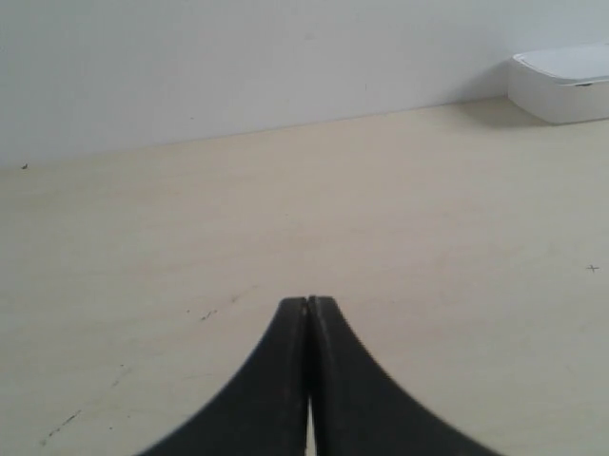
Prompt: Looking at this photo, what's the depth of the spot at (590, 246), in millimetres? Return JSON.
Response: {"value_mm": 410}

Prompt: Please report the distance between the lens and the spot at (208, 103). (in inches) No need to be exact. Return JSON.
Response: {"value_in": 26}

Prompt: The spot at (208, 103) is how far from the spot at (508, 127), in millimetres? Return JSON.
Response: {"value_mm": 409}

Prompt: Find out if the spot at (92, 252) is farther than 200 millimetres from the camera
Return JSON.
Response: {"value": true}

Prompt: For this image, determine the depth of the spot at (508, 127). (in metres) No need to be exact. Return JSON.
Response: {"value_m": 0.63}

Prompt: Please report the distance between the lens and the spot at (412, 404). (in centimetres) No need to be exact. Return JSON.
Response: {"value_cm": 7}

